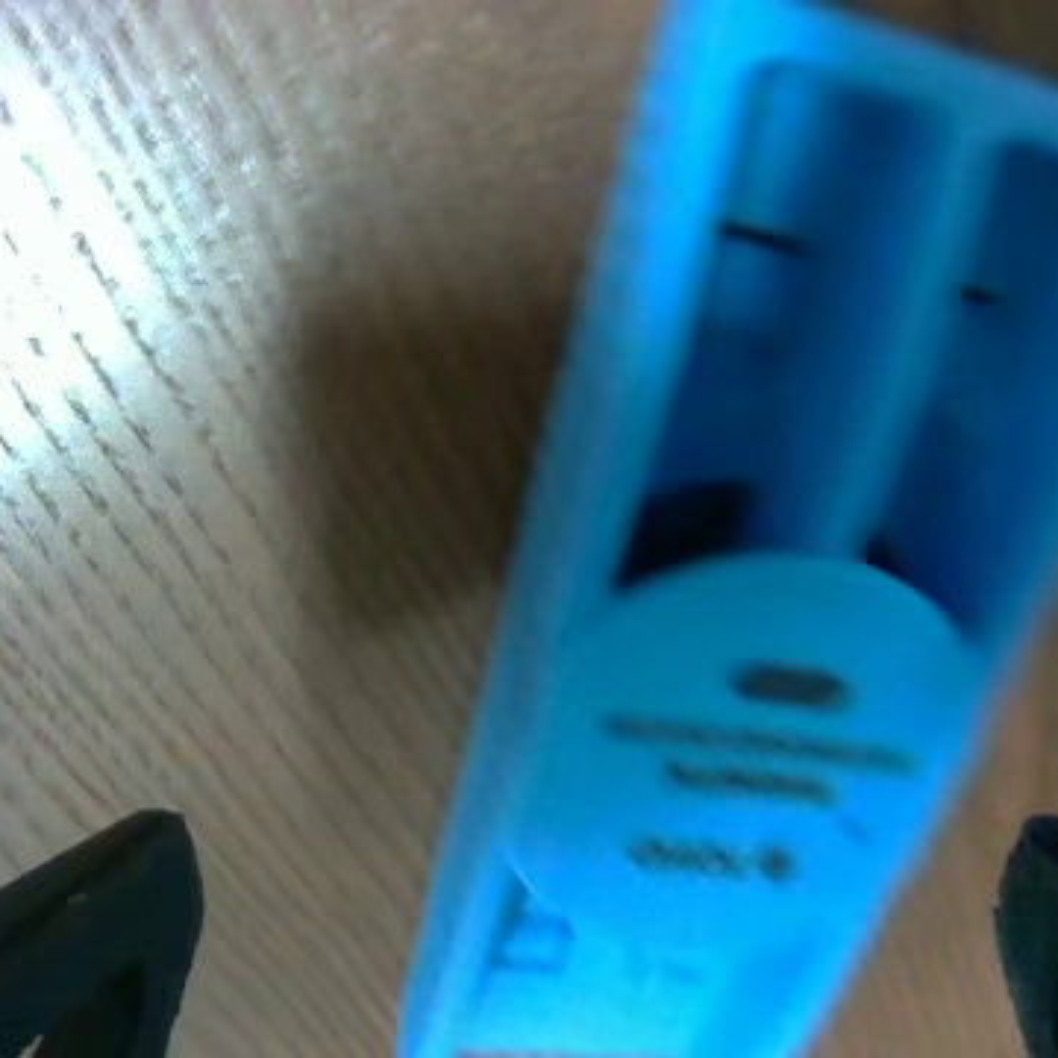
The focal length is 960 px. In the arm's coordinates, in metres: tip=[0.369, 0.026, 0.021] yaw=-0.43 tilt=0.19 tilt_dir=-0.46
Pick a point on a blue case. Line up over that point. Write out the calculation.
Blue case: pixel (824, 589)
Where the gripper would land: (570, 814)
Gap right in the picture ≈ 0.026 m
Gap up in the picture ≈ 0.025 m
Picture right, in the arm's axes = (cos(yaw), sin(yaw)) = (cos(-0.43), sin(-0.43)) = (0.909, -0.417)
Picture up, in the arm's axes = (-sin(yaw), cos(yaw)) = (0.417, 0.909)
Move = gap right · picture right + gap up · picture up = 0.026 · (0.909, -0.417) + 0.025 · (0.417, 0.909) = (0.034, 0.012) m
New position = tip + move = (0.369, 0.026) + (0.034, 0.012) = (0.403, 0.038) m
Distance to move = √(0.034² + 0.012²) = 0.036 m
Already lined up (within 0.02 m)? 0.036 ≥ 0.02, so no
